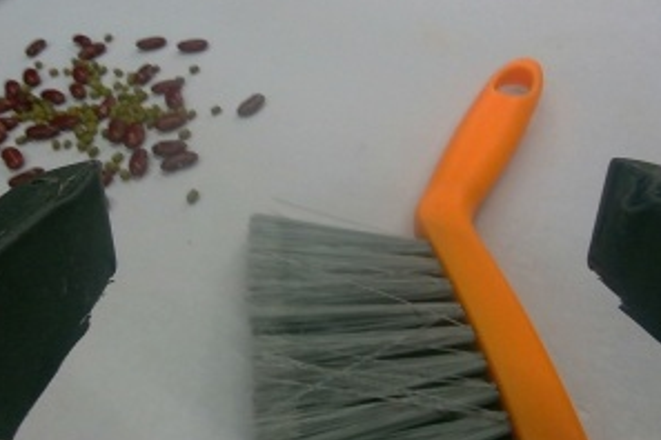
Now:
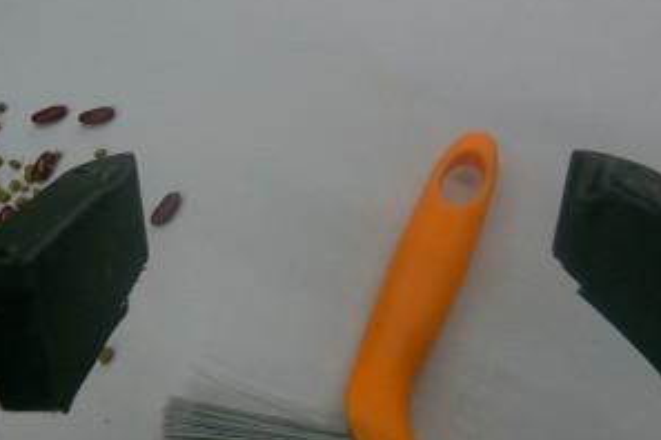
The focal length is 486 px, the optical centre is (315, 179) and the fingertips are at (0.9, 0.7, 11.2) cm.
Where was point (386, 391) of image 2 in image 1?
[454, 203]
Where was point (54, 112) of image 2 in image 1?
[155, 41]
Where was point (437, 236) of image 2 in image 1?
[495, 112]
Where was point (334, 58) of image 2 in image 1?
[397, 22]
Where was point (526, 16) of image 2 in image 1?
[561, 5]
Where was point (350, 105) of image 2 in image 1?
[411, 49]
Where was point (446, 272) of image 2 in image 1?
[503, 136]
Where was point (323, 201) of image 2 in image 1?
[388, 106]
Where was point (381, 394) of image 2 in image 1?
[450, 206]
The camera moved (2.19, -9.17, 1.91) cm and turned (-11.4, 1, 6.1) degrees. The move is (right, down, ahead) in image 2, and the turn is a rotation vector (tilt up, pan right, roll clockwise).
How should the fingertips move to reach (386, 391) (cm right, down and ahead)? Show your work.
In image 1: (454, 203)
Lens distortion: small
Without the rotation = (454, 203) rotated by (11.4, -1, -6.1) degrees = (443, 91)
Shift in y = 91 - 391 = -300 px
Pixels from centre = 91 - 179 = -88 px
Depth = (focal length * move down - pixels from centre * move ahead) / shift = (486 * (-9.17) - (-88) * 1.91) / (-300) = (-4456.62 - (-168.08)) / (-300) = -4288.54 / (-300) = 14.3 cm
Right of the camera = (x - centre x) * depth / focal length = (386 - 315) * 14.3 / 486 = 2.1 cm
Down from the camera = (y - centre y) * depth / focal length = (391 - 179) * 14.3 / 486 = 6.2 cm
Offset = (right, down, depth) - fingertips = (2.1, 6.2, 14.3) - (0.9, 0.7, 11.2) = (1.2, 5.5, 3.1) cm
Between the fingers? no
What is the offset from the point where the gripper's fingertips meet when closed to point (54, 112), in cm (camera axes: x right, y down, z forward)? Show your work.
In image 1: (155, 41)
Lens distortion: small
Without the rotation = (155, 41) rotated by (11.4, -1, -6.1) degrees = (112, -52)
Shift in y = -52 - 112 = -164 px
Pixels from centre = -52 - 179 = -231 px
Depth = (focal length * move down - pixels from centre * move ahead) / shift = (486 * (-9.17) - (-231) * 1.91) / (-164) = (-4456.62 - (-441.21)) / (-164) = -4015.41 / (-164) = 24.5 cm
Right of the camera = (x - centre x) * depth / focal length = (54 - 315) * 24.5 / 486 = -13.2 cm
Down from the camera = (y - centre y) * depth / focal length = (112 - 179) * 24.5 / 486 = -3.4 cm
Offset = (right, down, depth) - fingertips = (-13.2, -3.4, 24.5) - (0.9, 0.7, 11.2) = (-14.1, -4.1, 13.3) cm
Between the fingers? no
